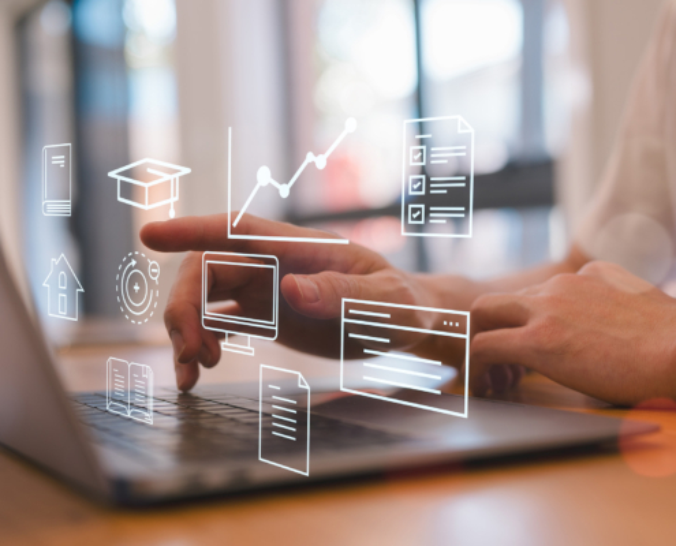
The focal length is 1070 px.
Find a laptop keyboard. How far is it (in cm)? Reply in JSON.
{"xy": [209, 427], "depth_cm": 52.1}
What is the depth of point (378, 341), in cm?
53.0
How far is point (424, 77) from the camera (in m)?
0.54
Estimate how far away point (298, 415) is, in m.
0.52
